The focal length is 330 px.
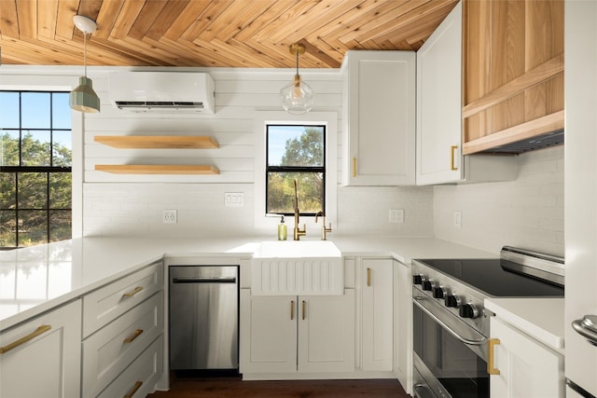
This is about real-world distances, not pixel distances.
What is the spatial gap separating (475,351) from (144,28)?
2.42m

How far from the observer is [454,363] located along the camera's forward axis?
1.33 m

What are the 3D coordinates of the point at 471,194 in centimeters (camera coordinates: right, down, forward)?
(116, -3, 218)

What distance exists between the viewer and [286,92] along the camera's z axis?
7.02ft

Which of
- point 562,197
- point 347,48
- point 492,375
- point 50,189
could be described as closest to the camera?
point 492,375

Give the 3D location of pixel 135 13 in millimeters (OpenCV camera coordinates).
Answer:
(-934, -1065, 1865)

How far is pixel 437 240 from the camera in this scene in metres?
2.53

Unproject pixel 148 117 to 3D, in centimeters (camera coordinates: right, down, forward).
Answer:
(-122, -66, 265)

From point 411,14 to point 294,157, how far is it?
4.42ft

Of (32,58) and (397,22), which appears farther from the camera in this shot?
(32,58)

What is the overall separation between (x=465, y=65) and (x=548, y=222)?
0.86 metres

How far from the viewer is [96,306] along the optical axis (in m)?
1.32

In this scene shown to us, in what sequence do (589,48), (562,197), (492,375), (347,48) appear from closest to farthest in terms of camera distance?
(589,48)
(492,375)
(562,197)
(347,48)

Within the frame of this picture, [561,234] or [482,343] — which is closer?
[482,343]

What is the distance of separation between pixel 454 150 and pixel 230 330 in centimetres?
167

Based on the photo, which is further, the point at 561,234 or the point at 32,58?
the point at 32,58

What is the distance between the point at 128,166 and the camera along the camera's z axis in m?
2.39

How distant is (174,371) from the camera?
7.04 ft

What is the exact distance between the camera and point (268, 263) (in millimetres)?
1958

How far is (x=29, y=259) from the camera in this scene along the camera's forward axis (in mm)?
1634

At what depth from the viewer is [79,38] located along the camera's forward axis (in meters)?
2.14

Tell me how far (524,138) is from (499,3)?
0.63 meters

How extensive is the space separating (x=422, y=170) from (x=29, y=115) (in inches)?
127
